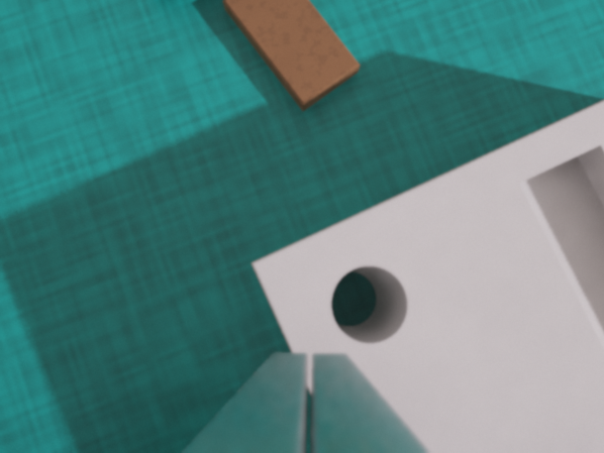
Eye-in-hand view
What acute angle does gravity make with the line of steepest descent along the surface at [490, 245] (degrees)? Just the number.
90
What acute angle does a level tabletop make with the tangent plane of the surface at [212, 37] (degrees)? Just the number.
0
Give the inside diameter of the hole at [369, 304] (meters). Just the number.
0.022
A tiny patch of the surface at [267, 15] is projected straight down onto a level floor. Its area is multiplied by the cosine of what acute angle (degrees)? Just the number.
0
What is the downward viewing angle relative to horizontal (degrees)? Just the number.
84
